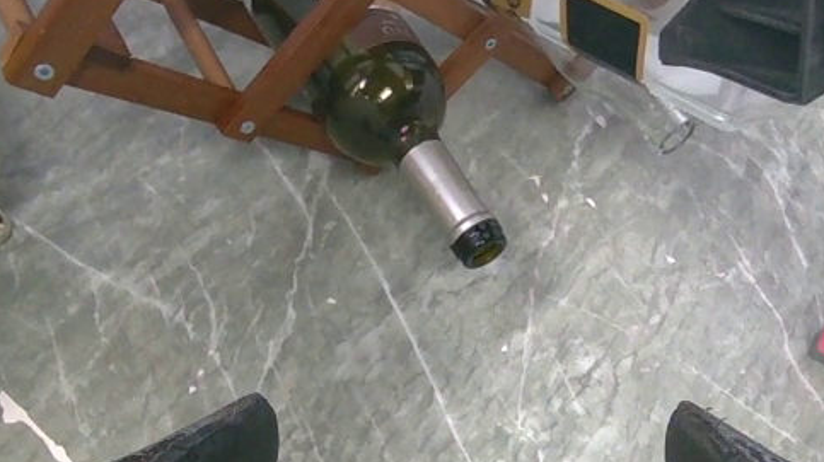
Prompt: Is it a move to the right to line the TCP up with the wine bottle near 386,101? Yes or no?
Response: No.

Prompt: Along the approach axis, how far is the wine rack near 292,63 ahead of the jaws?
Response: 0.254 m.

